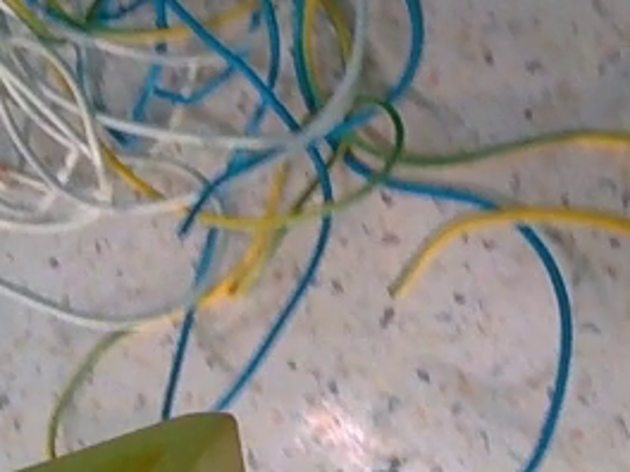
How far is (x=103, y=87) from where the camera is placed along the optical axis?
21.6 cm

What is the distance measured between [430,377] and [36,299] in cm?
9.8

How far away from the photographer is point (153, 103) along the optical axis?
0.682ft

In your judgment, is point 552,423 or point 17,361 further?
point 17,361

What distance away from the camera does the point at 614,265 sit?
15.3cm

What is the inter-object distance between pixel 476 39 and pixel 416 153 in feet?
0.079

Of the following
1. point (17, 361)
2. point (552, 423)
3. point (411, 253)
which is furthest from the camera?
point (17, 361)

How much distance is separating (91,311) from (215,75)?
6.0 cm

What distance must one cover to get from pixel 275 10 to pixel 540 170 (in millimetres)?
64

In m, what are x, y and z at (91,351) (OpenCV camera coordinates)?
(-0.048, 0.024, 0.216)

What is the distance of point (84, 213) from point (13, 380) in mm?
44

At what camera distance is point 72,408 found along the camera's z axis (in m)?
0.219

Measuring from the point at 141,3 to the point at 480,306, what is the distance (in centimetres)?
10.0

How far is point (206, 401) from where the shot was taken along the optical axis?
19.9 centimetres

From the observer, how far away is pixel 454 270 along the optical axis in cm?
16.9

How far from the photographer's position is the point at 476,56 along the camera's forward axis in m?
0.166

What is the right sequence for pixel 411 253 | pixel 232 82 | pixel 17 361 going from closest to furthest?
pixel 411 253 → pixel 232 82 → pixel 17 361

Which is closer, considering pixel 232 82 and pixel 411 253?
pixel 411 253

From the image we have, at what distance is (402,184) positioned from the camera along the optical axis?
172 mm

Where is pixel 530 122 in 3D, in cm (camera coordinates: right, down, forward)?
(3.8, -2.0, 16.1)

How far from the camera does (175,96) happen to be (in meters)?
0.201

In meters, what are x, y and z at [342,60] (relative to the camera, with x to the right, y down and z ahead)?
(0.005, -0.034, 0.182)

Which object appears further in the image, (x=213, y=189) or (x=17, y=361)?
(x=17, y=361)
